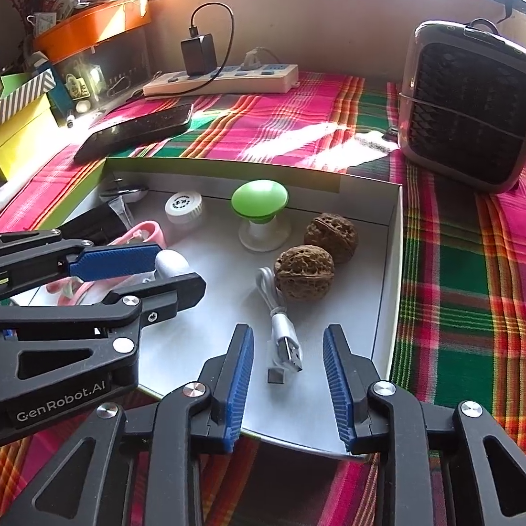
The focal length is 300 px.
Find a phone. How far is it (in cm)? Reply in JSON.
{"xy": [166, 123], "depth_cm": 30.0}
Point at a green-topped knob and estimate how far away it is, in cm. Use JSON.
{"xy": [257, 200], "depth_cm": 16.5}
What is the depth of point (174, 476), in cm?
4.7
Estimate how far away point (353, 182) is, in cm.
17.1
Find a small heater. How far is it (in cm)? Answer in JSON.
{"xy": [472, 97], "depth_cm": 15.9}
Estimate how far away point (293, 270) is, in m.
0.141
